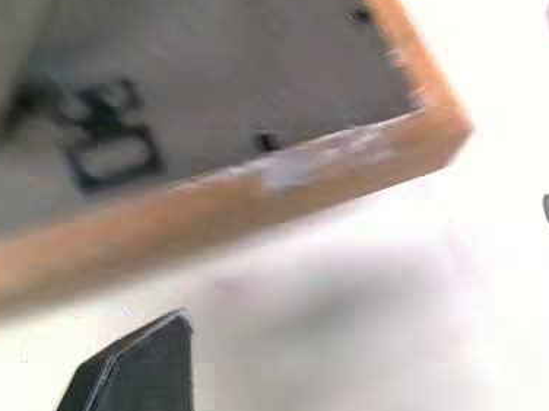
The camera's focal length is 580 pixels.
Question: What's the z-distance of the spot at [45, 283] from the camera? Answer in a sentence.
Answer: The spot at [45, 283] lies at roughly 146mm from the camera.

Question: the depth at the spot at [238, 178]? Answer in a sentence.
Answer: From where the picture was taken, the spot at [238, 178] is about 150mm away.

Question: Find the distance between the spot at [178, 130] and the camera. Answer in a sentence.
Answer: The spot at [178, 130] is at a depth of 158mm.

